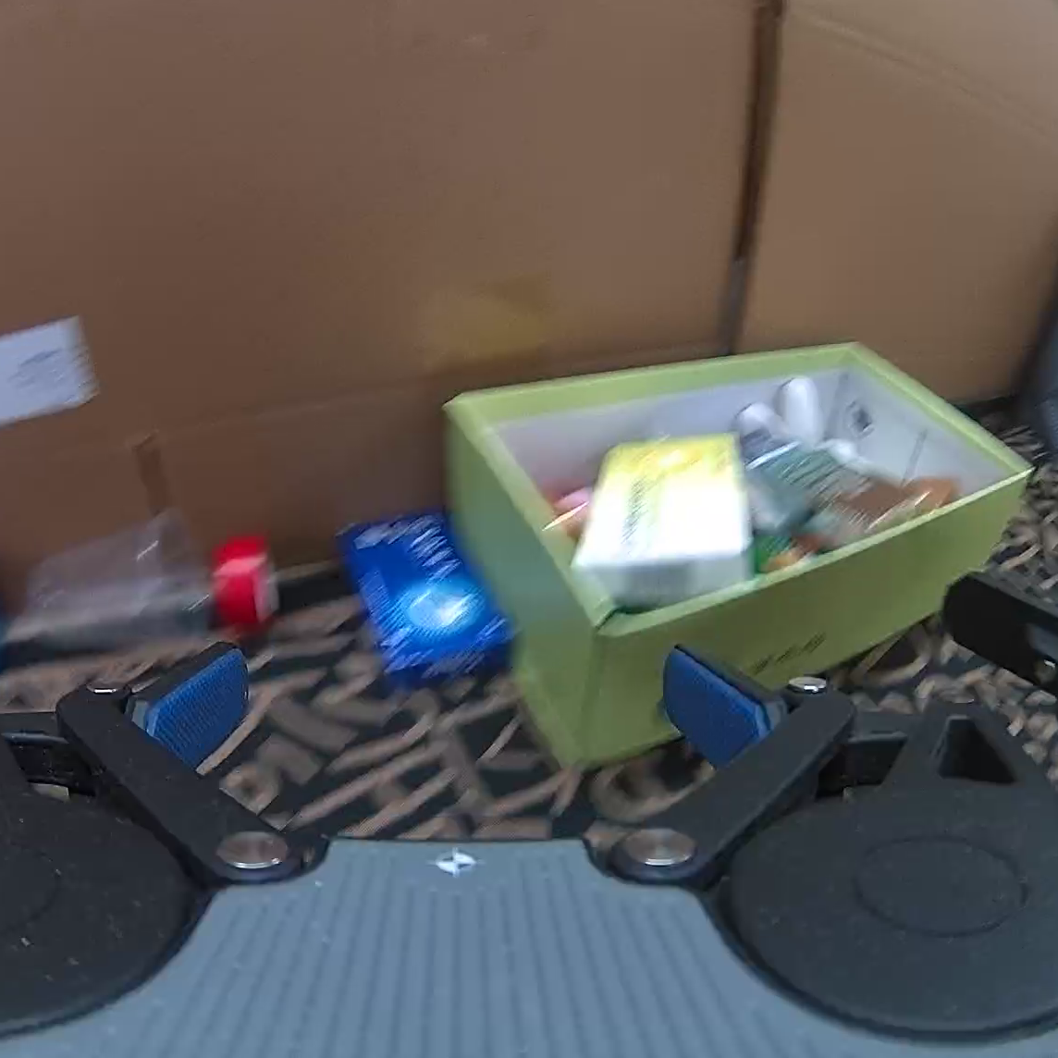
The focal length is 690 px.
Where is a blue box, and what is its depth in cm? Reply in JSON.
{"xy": [435, 617], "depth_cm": 29.6}
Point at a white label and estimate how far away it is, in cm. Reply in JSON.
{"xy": [24, 375], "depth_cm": 25.9}
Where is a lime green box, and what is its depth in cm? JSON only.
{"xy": [589, 658], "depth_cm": 21.6}
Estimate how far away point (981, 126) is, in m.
0.33
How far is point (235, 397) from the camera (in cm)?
30.1
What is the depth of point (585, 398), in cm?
33.6
